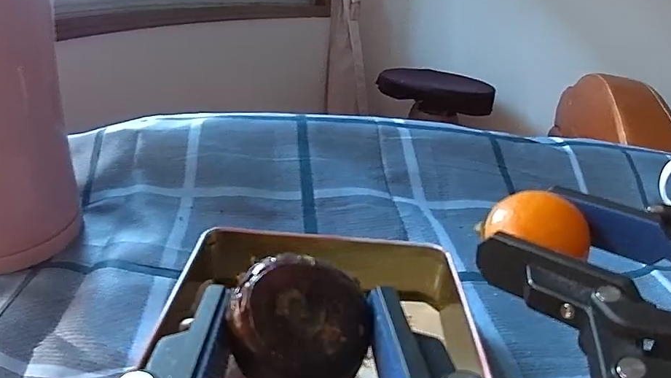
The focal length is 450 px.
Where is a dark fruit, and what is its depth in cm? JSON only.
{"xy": [299, 338], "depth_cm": 10.2}
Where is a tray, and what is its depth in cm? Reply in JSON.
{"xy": [448, 274], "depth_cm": 24.6}
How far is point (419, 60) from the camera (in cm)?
248.5
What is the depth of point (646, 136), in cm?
106.2
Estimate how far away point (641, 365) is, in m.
0.070
